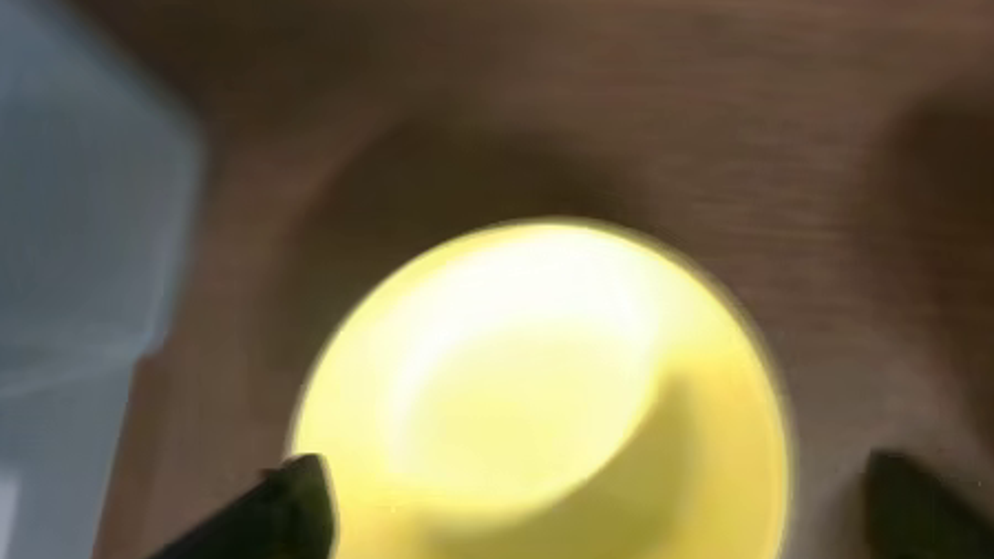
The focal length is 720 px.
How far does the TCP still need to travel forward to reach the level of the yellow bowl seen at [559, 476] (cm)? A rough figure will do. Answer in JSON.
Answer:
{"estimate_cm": 9}
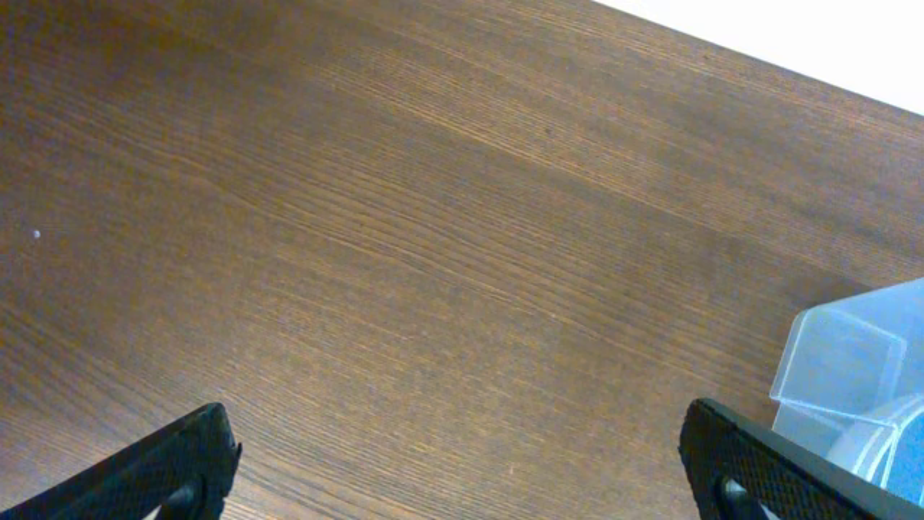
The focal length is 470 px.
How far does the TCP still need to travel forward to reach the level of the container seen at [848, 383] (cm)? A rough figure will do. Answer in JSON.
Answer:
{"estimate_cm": 17}
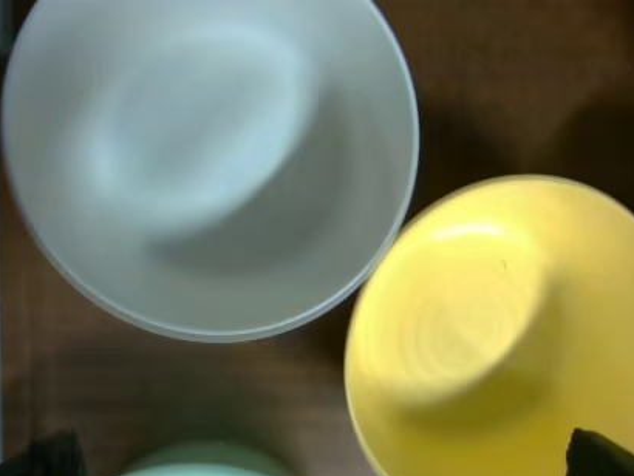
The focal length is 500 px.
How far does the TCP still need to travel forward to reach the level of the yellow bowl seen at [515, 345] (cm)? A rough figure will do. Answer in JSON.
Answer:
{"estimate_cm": 11}
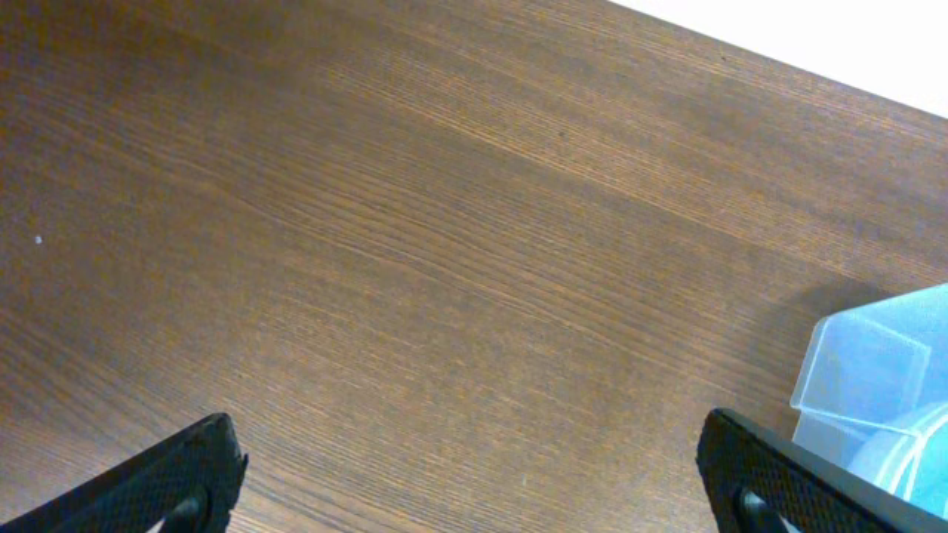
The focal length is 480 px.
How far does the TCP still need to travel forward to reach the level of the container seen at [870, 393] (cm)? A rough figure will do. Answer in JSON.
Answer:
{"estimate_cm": 17}
